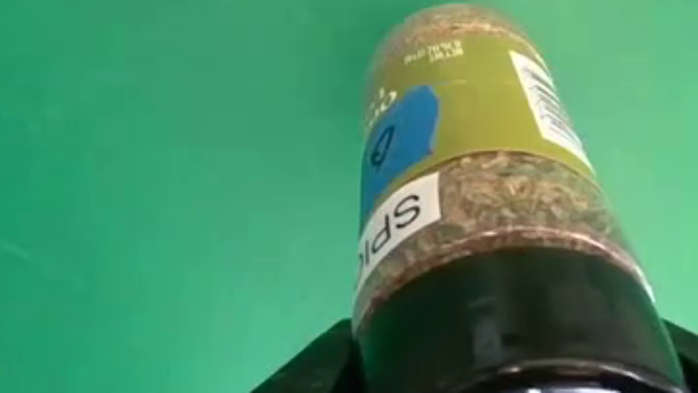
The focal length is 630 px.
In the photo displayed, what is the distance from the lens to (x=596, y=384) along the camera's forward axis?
0.061 m

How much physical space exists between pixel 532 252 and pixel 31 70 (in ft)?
0.531

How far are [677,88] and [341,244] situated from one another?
0.358 ft

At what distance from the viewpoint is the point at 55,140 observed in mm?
191

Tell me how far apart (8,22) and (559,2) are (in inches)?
5.82

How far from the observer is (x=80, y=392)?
0.212 m

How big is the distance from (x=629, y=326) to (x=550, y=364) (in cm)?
1.3

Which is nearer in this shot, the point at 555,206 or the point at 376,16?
the point at 555,206

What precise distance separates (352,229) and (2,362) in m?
0.120

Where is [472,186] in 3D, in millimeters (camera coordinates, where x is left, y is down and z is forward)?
(-16, -1, 82)

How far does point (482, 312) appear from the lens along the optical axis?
0.067 metres

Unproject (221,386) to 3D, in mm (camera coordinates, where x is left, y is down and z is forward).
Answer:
(41, 62, 208)

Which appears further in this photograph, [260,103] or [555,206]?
[260,103]

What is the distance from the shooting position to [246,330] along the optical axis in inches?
7.96

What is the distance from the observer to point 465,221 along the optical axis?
0.254ft

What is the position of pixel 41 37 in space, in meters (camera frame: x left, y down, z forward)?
(0.081, -0.042, 0.184)

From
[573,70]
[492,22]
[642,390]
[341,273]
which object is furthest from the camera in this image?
[341,273]

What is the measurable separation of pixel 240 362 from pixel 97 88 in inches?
3.61

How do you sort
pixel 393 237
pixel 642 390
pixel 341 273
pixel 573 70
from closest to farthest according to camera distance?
pixel 642 390 → pixel 393 237 → pixel 573 70 → pixel 341 273

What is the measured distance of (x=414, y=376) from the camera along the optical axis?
0.067m

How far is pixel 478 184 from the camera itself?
82mm

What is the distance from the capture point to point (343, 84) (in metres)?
0.181

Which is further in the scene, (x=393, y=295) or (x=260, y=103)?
(x=260, y=103)
